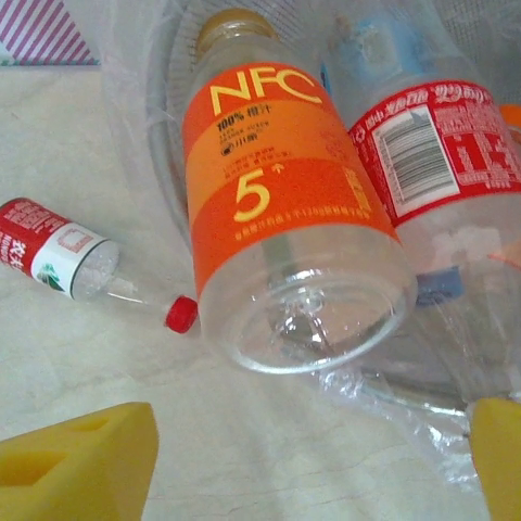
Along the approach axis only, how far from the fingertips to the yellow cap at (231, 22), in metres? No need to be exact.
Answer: 0.13 metres.
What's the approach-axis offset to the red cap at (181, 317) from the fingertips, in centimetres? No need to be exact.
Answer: 25 centimetres.
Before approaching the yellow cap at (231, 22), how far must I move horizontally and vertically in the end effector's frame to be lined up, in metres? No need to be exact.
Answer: Left 0.03 metres / up 0.08 metres.
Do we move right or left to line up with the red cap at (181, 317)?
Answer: Left.
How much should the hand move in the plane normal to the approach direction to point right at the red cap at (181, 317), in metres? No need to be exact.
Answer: Left 0.11 metres / down 0.14 metres.
